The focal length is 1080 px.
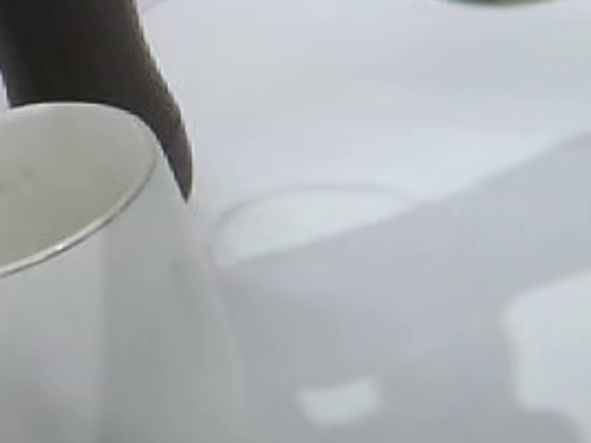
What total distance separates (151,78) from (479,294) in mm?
145

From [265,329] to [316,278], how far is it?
2.9 centimetres

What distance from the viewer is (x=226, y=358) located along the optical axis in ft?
0.952

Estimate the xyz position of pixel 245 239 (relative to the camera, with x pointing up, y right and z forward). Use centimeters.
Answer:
(-0.6, -1.8, 38.7)

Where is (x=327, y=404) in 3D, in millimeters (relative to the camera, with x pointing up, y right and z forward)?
(-52, 9, 306)

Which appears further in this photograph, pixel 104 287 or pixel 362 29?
pixel 362 29

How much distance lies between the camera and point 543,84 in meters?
0.446

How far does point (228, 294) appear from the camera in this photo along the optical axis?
0.360 m

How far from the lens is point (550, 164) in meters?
0.393

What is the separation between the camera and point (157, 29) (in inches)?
22.62

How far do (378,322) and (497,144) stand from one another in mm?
112

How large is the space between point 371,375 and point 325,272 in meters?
0.058

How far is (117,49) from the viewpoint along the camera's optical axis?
37.9cm

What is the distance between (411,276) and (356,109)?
12.6cm

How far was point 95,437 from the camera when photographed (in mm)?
256

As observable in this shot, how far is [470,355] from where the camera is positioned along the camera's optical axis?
312 millimetres

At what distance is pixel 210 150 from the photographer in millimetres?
451

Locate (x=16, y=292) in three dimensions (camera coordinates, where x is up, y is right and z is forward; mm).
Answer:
(-15, -60, 235)

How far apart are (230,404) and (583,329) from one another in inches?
4.14
